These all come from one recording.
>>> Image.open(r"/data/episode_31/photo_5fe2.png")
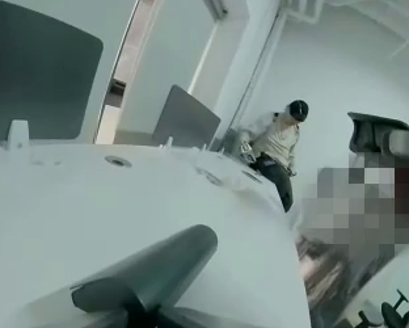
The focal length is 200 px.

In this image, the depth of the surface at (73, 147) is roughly 40.3 centimeters.
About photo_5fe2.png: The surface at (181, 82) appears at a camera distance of 126.0 centimeters.
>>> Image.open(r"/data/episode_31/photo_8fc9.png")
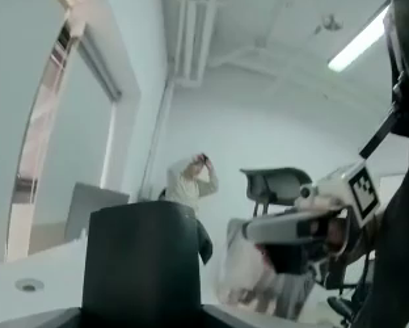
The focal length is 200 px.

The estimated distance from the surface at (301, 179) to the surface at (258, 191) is 22.3 centimeters.
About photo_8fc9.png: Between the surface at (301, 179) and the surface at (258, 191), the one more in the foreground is the surface at (301, 179).
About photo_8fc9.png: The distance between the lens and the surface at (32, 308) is 19.9 centimeters.
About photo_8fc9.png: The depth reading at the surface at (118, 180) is 135.2 centimeters.
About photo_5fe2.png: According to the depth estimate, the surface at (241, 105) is 259.7 centimeters from the camera.
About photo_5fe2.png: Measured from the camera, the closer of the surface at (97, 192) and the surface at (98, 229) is the surface at (98, 229).
